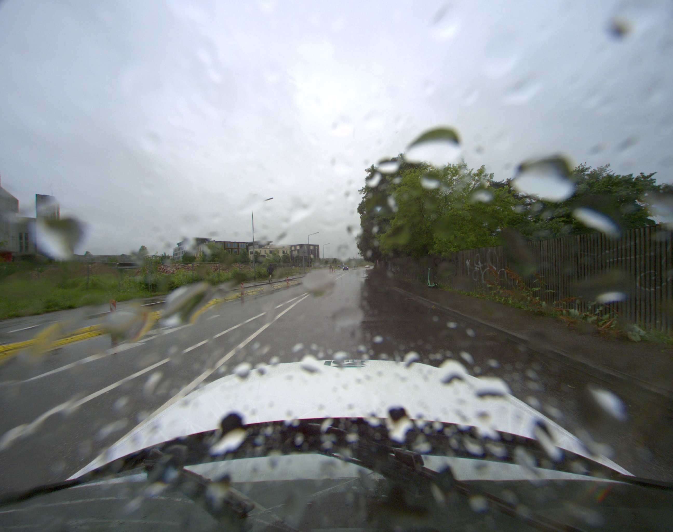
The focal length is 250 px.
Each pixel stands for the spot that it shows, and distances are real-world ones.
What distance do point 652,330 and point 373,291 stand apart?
64218 millimetres

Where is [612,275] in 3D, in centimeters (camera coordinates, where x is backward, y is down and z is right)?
(-551, 24, 594)

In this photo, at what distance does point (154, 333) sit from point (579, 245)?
11.4 metres

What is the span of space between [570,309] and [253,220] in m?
26.6

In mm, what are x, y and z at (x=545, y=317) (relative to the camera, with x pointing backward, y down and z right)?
(-6367, 1308, 5157)

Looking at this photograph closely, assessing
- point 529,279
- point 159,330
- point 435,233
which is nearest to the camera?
point 159,330

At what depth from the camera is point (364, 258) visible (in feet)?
232

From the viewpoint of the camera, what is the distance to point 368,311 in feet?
27.2

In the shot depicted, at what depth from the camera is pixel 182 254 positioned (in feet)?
235

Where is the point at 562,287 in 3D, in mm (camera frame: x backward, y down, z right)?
(-6741, 610, 5930)

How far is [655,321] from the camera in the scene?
15.5 feet

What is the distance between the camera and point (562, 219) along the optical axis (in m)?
45.9

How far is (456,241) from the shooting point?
1364 centimetres

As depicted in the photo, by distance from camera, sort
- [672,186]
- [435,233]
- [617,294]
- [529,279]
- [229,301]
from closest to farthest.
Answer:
1. [617,294]
2. [529,279]
3. [229,301]
4. [435,233]
5. [672,186]

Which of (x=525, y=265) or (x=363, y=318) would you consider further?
(x=525, y=265)

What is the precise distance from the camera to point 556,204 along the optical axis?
4848cm

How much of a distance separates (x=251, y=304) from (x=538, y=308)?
12420 mm

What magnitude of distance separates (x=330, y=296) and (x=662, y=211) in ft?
200

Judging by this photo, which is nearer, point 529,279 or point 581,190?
point 529,279

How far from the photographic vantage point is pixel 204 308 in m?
9.96

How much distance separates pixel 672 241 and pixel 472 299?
542 centimetres

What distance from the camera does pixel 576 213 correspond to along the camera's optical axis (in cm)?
4681
